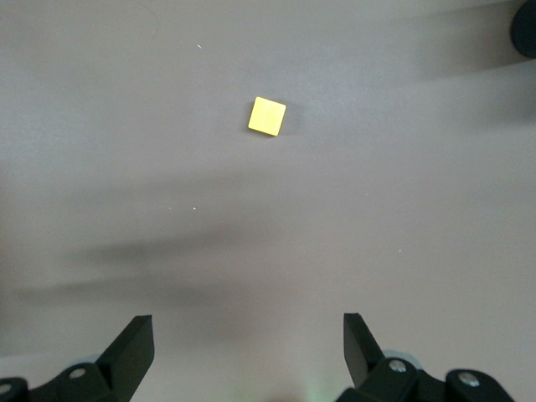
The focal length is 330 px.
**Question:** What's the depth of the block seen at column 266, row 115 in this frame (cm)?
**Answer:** Approximately 51 cm.

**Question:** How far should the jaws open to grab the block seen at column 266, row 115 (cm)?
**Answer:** Around 5 cm, I'd say.

